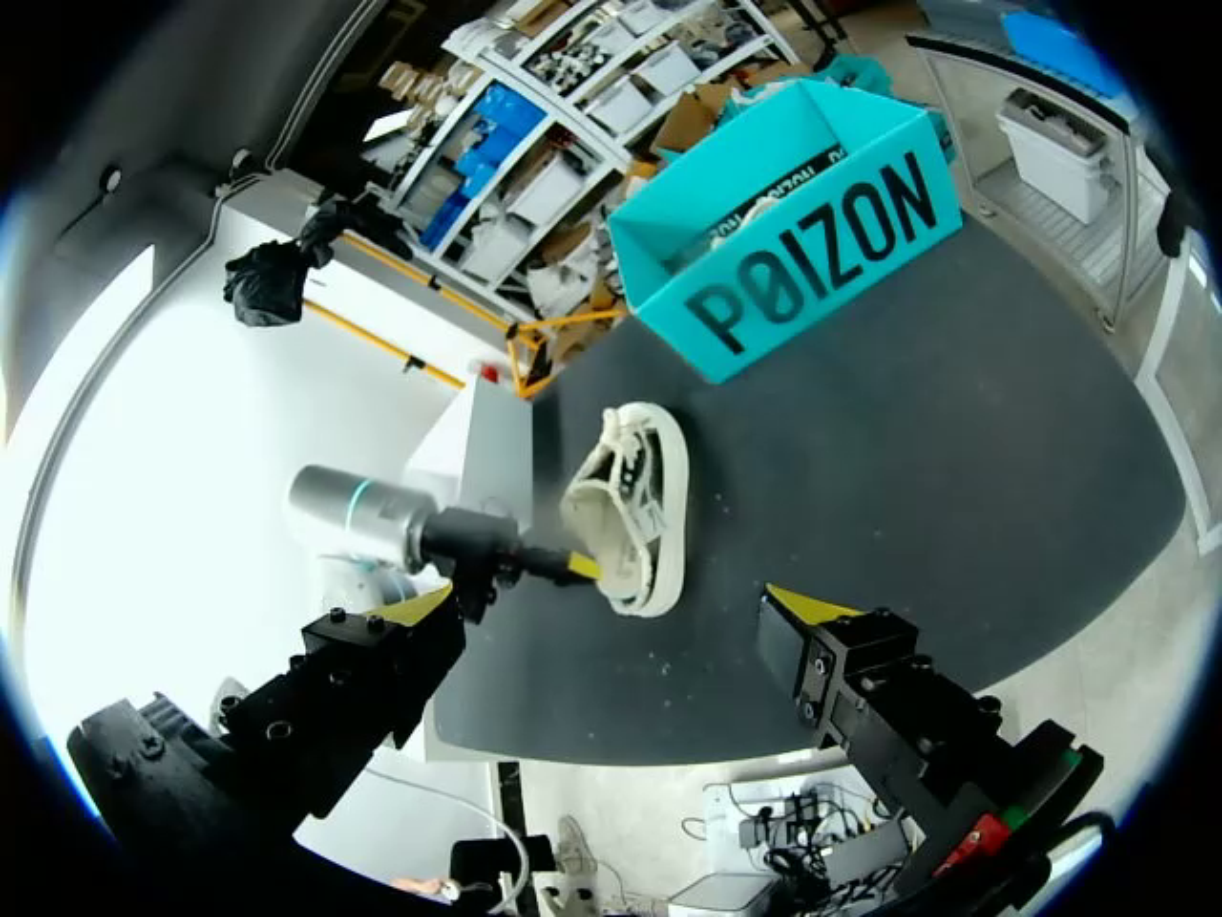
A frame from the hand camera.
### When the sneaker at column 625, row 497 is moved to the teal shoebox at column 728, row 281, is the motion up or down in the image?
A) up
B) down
A)

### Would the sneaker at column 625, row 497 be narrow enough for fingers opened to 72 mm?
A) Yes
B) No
B)

